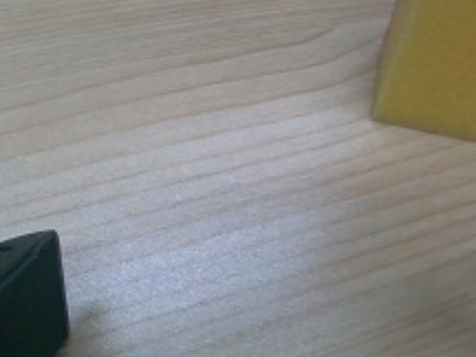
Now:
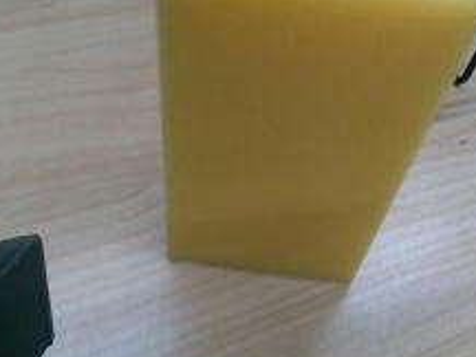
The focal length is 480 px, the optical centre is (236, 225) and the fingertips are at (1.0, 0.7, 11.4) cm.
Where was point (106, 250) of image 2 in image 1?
[288, 103]
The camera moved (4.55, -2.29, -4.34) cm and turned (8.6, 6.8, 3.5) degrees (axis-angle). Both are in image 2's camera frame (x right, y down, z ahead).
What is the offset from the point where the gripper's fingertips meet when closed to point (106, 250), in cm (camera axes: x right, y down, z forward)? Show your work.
In image 1: (288, 103)
Lens distortion: small
Without the rotation = (288, 103) rotated by (-8.6, -6.8, -3.5) degrees = (225, 177)
Shift in x = 225 − 106 = 119 px
Pixels from centre = 225 − 236 = -11 px
Depth = (focal length × move right − pixels from centre × move ahead) ÷ shift = (480 × 4.55 − (-11) × (-4.34)) ÷ 119 = (2184 − 47.74) ÷ 119 = 2136.26 ÷ 119 = 18.0 cm
Right of the camera = (x − centre x) × depth ÷ focal length = (106 − 236) × 18.0 ÷ 480 = -4.9 cm
Down from the camera = (y − centre y) × depth ÷ focal length = (250 − 225) × 18.0 ÷ 480 = 0.9 cm
From the fingertips = (right, down, depth) − fingertips = (-4.9, 0.9, 18.0) − (1.0, 0.7, 11.4) = (-5.9, 0.2, 6.6) cm
Between the fingers? no
